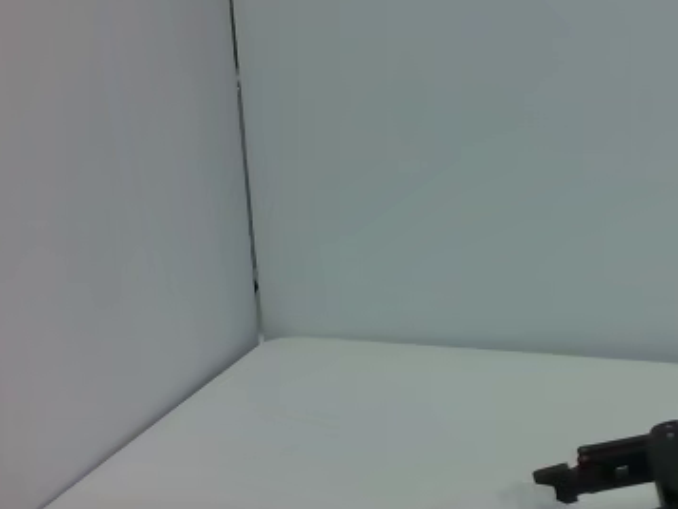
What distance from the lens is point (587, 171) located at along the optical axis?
0.825 meters

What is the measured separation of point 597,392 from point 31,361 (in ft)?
1.227

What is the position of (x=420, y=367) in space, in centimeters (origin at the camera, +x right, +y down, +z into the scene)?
(6.0, 8.4, 85.5)

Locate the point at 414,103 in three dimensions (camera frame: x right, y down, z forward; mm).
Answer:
(56, -112, 855)

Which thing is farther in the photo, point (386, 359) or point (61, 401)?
point (386, 359)

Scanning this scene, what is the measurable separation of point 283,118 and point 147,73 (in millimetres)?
152

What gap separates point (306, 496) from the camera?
0.668m

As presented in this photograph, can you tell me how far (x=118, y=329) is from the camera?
29.31 inches

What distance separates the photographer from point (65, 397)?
69.4cm

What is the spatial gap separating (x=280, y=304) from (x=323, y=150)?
0.445 feet

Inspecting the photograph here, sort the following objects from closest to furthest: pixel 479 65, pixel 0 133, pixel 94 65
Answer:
pixel 0 133
pixel 94 65
pixel 479 65

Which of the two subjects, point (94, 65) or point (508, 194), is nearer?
point (94, 65)

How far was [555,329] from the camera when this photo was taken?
0.866 m

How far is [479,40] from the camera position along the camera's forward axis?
2.712 ft

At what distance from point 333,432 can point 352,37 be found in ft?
0.973

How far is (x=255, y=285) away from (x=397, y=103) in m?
0.193

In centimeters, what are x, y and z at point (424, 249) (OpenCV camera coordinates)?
(6.5, -0.4, 88.4)

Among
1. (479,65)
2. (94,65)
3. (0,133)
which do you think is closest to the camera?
(0,133)

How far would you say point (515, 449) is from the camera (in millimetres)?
711

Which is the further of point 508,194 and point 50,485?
point 508,194

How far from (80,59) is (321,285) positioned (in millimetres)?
301

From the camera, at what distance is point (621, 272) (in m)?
0.836

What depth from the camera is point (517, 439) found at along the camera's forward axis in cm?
72.3
